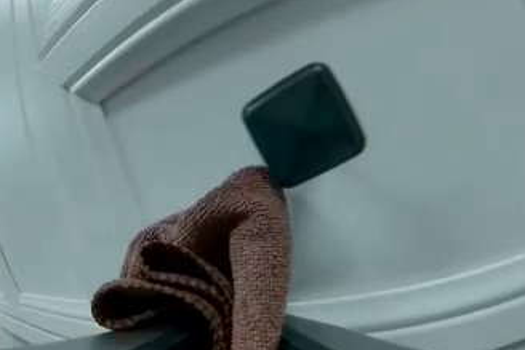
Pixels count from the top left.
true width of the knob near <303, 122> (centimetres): 3
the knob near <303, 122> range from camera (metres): 0.07
